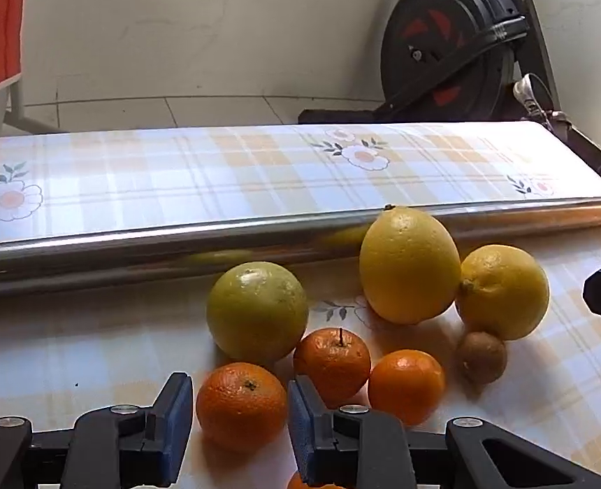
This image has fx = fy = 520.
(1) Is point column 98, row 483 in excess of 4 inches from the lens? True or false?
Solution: false
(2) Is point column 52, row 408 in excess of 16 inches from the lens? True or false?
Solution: false
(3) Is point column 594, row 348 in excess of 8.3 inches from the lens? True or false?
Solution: true
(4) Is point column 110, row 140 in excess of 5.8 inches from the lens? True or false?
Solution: true
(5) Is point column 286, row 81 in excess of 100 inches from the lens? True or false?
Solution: false
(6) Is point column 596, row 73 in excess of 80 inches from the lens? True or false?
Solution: false
